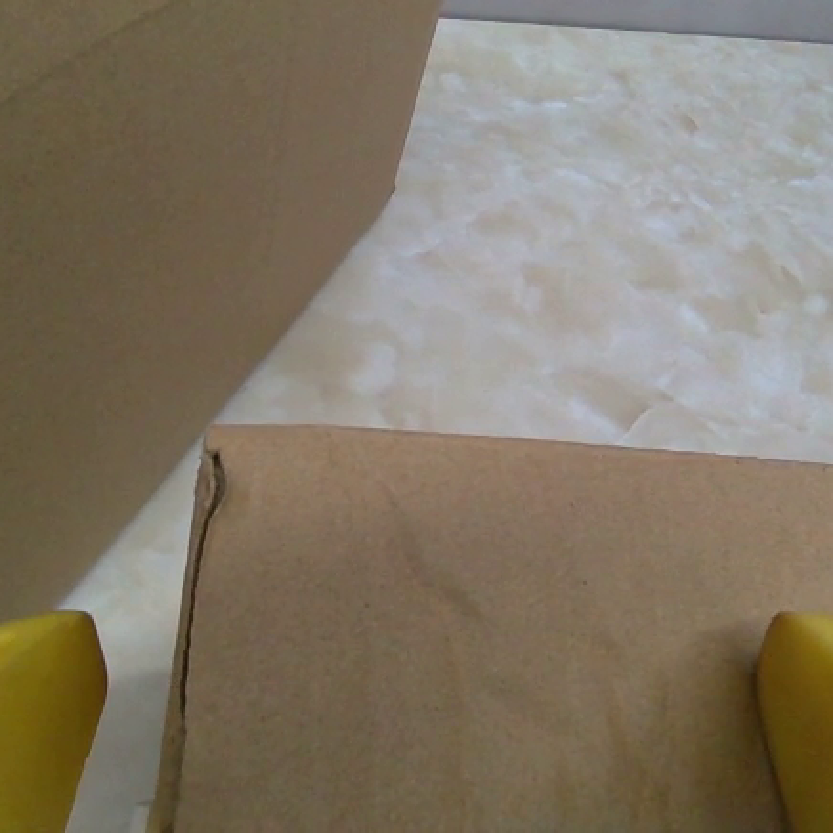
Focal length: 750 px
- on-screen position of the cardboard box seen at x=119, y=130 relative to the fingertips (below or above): Above.
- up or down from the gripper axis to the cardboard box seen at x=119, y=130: Up.
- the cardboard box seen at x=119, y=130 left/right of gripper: Left.
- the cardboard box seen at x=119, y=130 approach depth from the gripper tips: 0.060 meters.
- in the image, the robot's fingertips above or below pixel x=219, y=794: Above.
